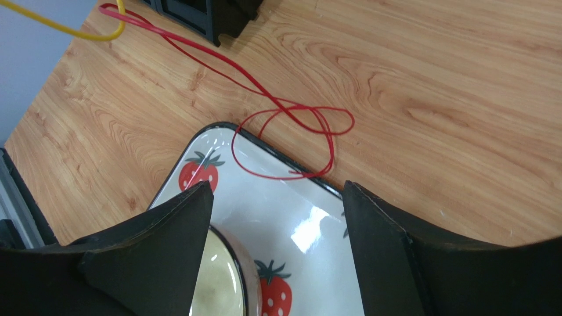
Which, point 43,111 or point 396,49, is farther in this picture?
point 43,111

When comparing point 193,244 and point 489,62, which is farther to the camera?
point 489,62

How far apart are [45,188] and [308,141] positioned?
1.363 ft

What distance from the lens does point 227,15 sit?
0.992 ft

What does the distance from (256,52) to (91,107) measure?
0.283 m

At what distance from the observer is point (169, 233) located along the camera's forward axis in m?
0.093

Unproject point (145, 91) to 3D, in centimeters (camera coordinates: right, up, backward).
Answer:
(-17.8, 8.8, -38.1)

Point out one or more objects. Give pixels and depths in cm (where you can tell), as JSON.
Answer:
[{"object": "red cable", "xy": [284, 109]}, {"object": "bowl", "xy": [217, 283], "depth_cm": 24.2}]

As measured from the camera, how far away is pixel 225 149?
0.297m

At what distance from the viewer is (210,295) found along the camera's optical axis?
0.814ft

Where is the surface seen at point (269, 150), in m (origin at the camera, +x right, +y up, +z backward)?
(-0.007, 0.006, -0.262)

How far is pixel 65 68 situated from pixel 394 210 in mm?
588

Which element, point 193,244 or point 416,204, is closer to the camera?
point 193,244

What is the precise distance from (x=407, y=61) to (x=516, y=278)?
0.241 metres

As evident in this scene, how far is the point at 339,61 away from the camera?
27.5 cm

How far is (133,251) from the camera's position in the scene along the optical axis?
70 mm

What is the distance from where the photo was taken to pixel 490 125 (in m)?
0.210

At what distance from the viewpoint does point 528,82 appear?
207 mm
